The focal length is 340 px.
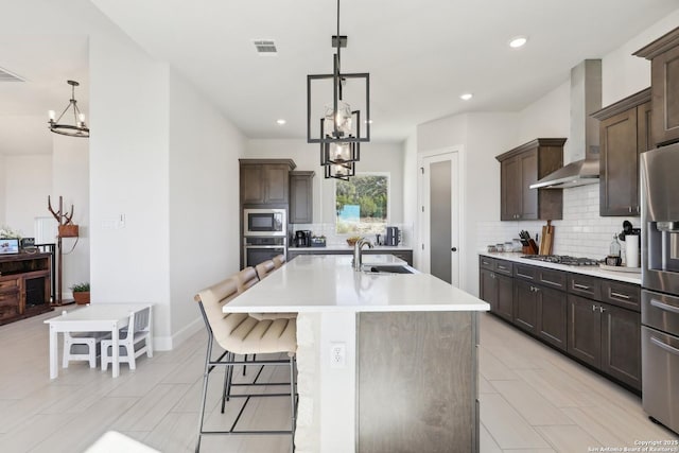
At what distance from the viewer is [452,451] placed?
1.62 meters

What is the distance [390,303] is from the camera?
1.61m

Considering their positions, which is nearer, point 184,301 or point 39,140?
point 184,301

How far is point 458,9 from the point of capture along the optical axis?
8.37ft

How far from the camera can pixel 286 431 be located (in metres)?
1.93

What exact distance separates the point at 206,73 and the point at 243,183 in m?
2.44

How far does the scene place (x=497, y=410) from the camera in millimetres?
2283

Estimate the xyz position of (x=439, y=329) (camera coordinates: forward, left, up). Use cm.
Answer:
(164, -49, -50)

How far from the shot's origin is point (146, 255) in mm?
3395

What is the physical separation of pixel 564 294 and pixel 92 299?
455 cm

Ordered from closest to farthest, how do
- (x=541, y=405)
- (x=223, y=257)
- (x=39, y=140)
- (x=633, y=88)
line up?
(x=541, y=405) → (x=633, y=88) → (x=223, y=257) → (x=39, y=140)

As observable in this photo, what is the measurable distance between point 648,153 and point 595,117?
3.62 ft

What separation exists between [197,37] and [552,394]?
4.05m

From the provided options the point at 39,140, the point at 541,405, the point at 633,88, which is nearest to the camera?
the point at 541,405

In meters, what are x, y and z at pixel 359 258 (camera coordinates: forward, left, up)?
(2.82, -0.16, -0.27)

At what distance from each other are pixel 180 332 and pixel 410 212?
13.6 ft

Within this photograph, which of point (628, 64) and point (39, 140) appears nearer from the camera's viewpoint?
point (628, 64)

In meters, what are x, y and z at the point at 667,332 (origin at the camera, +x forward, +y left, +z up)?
(2.02, -1.96, -0.63)

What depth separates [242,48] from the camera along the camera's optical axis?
313cm

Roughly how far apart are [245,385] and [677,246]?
290 cm

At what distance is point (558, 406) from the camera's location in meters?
2.33

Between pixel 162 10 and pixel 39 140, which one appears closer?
pixel 162 10

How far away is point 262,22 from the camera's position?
2.73 metres
